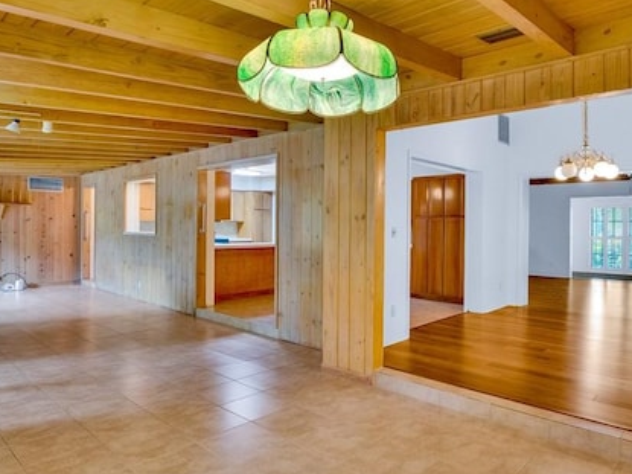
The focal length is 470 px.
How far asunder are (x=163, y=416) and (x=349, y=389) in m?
1.40

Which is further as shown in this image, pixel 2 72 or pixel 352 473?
pixel 2 72

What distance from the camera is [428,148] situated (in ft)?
17.0

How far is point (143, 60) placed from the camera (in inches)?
135

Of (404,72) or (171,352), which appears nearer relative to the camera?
(404,72)

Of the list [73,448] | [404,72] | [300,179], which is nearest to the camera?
[73,448]

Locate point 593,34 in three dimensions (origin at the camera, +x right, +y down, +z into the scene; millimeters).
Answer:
(1652, -1205, 2642)

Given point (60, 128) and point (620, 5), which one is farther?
point (60, 128)

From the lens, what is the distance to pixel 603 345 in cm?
460

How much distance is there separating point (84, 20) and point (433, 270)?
5.97 metres

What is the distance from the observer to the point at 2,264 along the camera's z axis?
32.7 feet

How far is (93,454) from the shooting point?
2866 millimetres

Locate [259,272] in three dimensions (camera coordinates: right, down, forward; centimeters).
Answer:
(-100, 64, 872)

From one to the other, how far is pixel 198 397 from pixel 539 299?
237 inches

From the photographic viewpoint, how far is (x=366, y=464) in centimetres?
265

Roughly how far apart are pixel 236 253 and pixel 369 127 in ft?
16.1

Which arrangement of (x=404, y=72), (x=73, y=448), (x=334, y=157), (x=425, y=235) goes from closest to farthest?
(x=73, y=448)
(x=404, y=72)
(x=334, y=157)
(x=425, y=235)

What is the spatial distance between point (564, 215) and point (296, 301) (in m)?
8.30

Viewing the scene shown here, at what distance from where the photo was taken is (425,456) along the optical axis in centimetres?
271

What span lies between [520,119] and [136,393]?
624 centimetres

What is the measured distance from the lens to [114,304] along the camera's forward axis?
8.10 meters

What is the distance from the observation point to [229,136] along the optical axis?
592 centimetres

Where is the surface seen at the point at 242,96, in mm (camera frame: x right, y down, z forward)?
(-624, -1228, 4159)
